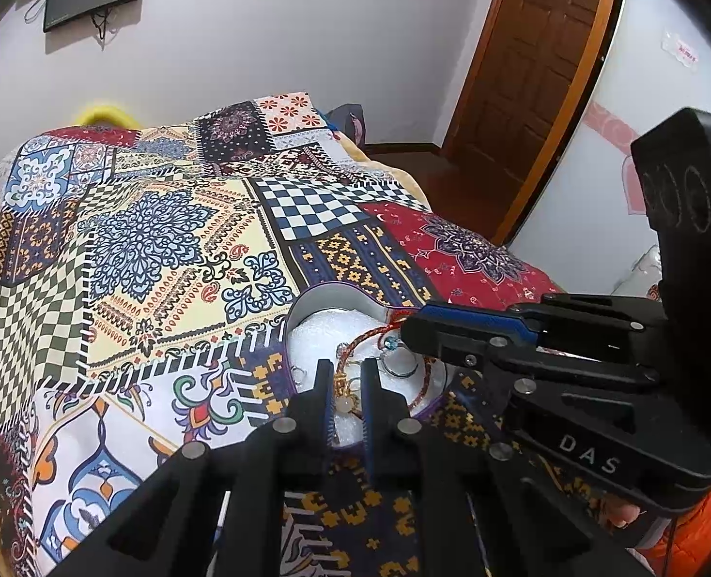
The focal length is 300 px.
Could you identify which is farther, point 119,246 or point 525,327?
point 119,246

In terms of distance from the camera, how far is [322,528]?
11.4 cm

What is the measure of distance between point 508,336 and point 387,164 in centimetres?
182.3

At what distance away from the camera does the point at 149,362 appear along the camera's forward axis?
15.3 cm

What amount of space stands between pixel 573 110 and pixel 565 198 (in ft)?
1.11

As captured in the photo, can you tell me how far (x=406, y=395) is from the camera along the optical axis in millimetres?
154

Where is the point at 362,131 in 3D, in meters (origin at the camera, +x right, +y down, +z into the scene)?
(0.033, -0.740, 1.268)

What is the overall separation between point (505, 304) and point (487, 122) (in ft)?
5.99

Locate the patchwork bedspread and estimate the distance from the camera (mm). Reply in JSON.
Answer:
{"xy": [165, 252], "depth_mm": 201}

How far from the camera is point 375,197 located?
33.8 cm

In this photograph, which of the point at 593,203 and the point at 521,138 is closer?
the point at 593,203

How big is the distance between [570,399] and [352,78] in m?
1.67

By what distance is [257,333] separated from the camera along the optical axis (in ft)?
0.61

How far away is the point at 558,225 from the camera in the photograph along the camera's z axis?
925 mm

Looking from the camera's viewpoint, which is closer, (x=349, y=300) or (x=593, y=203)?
(x=349, y=300)

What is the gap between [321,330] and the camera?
175mm

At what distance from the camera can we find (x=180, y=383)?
6.04 inches

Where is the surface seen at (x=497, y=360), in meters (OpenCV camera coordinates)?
(0.048, 0.024, 0.091)

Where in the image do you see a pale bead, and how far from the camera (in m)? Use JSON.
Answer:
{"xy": [344, 404], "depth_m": 0.141}
